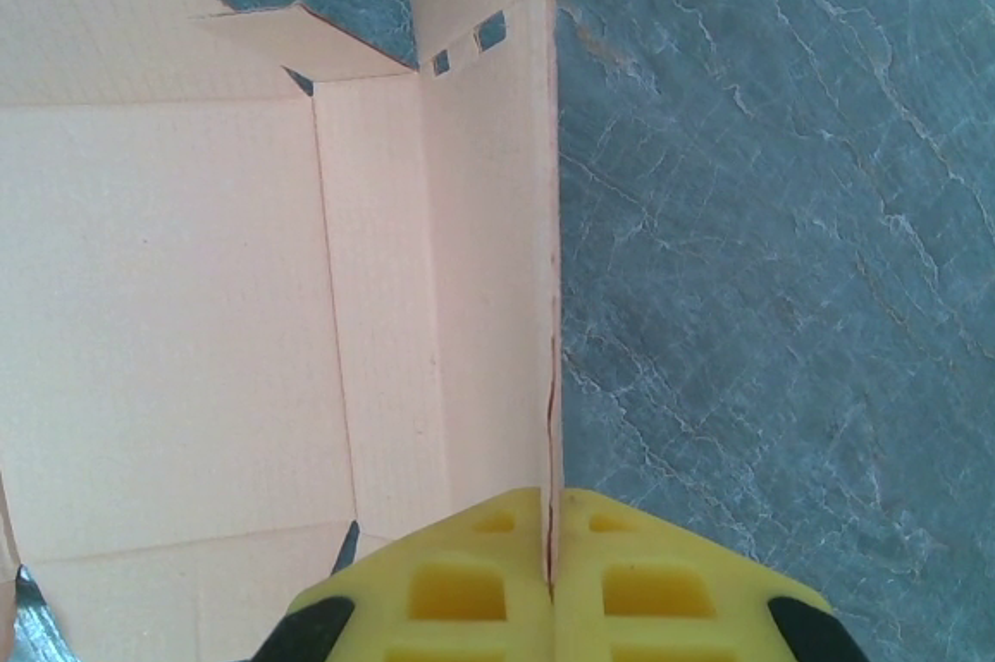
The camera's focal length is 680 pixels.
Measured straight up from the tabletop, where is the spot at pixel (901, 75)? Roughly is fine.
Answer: 0 centimetres
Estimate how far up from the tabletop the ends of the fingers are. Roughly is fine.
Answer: 16 centimetres
